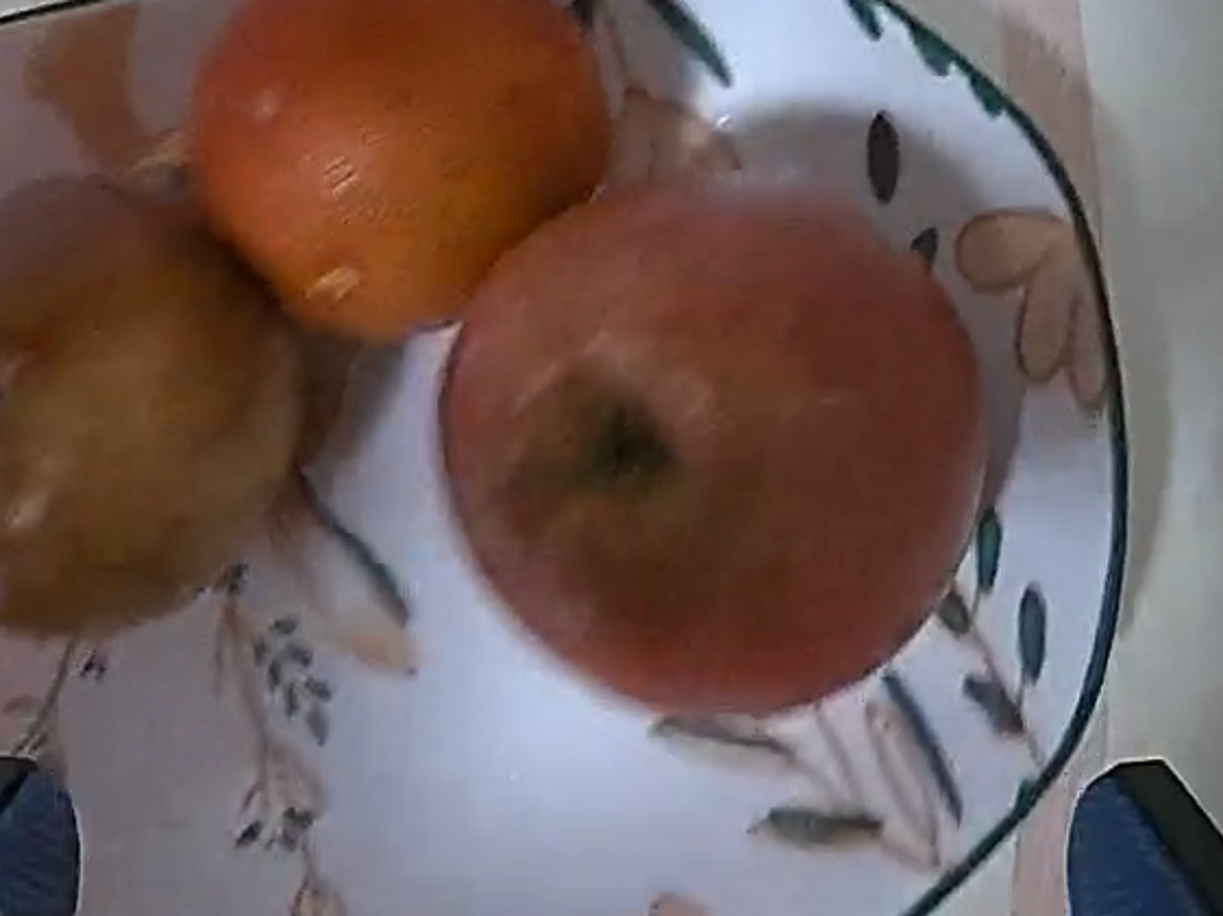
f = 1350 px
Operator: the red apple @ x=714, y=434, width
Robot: about 6 centimeters
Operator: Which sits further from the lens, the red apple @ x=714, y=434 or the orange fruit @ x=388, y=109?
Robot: the orange fruit
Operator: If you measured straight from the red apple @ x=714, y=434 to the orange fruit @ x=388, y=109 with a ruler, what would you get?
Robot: about 6 centimeters
